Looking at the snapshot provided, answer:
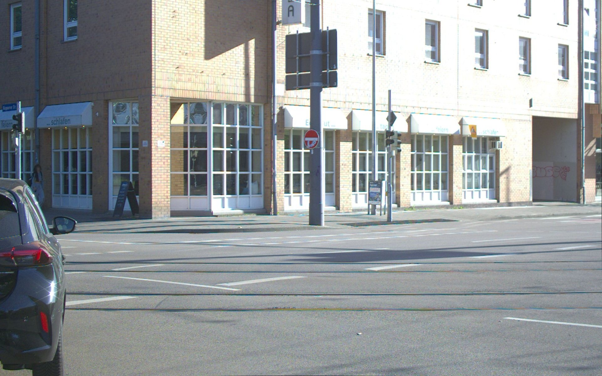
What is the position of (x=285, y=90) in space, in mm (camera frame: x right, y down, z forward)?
(-473, -3290, 37761)

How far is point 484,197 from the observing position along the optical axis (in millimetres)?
47916

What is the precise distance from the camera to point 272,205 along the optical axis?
37.9 m

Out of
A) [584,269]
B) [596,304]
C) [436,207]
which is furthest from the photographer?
[436,207]

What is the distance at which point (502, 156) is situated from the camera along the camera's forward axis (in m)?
49.2

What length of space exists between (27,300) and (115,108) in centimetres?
2992

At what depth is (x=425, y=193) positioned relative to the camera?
44561 millimetres

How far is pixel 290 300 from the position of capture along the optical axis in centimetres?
1261

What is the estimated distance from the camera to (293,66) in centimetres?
3809

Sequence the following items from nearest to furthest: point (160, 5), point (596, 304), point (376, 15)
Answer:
1. point (596, 304)
2. point (160, 5)
3. point (376, 15)

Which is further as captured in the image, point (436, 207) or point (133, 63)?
point (436, 207)

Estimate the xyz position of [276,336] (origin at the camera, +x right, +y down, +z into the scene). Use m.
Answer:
(-0.21, 1.39, 9.92)

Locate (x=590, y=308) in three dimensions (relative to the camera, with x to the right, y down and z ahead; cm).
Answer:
(321, 136, 1184)

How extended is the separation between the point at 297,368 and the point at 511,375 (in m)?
1.63

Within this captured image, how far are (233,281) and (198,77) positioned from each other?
2085 cm

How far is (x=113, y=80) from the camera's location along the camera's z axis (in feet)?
118

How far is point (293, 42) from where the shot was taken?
38.1 metres

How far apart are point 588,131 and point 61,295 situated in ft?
168

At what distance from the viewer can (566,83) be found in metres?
53.1

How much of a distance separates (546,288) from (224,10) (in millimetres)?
23859

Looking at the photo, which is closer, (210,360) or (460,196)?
(210,360)

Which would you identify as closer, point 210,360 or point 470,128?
point 210,360

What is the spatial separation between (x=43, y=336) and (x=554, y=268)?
11.5 m
